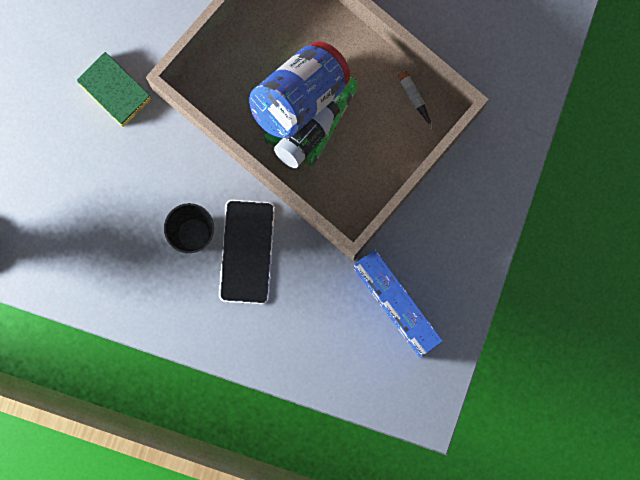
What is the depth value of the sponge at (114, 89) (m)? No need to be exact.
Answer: 3.0m
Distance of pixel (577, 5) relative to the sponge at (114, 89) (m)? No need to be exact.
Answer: 0.7m
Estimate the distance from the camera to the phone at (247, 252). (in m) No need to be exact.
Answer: 3.0m
